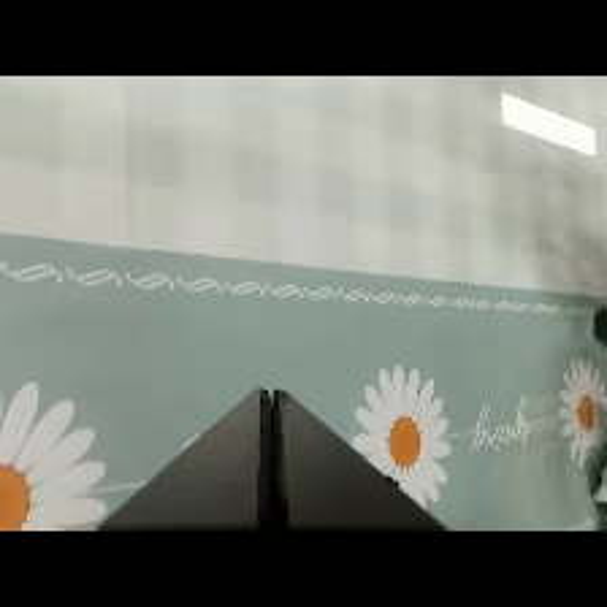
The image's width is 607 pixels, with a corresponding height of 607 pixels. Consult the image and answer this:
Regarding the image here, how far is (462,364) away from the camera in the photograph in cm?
57.3

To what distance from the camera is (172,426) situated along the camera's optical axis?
38.3 centimetres

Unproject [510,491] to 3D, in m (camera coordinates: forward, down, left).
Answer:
(0.598, 0.164, -0.209)

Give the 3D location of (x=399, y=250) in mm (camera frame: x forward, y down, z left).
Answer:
(537, -52, -96)

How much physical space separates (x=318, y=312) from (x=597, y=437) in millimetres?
429

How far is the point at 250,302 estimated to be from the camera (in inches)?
16.96

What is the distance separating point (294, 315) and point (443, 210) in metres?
0.21

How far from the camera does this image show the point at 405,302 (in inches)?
20.98

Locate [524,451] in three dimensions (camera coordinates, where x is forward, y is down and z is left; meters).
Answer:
(0.620, 0.131, -0.230)

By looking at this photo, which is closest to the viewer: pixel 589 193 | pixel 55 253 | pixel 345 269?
pixel 55 253

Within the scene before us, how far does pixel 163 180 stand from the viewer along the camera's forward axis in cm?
39.8

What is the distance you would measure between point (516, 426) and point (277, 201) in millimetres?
332

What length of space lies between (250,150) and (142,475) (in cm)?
22.5

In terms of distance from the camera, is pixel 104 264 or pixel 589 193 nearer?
pixel 104 264

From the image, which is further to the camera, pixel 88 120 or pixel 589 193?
pixel 589 193

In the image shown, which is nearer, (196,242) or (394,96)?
(196,242)

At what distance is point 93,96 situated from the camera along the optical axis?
14.68 inches

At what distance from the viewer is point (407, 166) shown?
1.829 feet

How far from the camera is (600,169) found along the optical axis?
80.8 cm

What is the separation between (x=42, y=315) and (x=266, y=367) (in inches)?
5.98

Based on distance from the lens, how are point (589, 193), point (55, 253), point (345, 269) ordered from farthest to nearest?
1. point (589, 193)
2. point (345, 269)
3. point (55, 253)

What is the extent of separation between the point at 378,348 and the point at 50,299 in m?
0.26

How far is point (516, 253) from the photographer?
2.152 feet
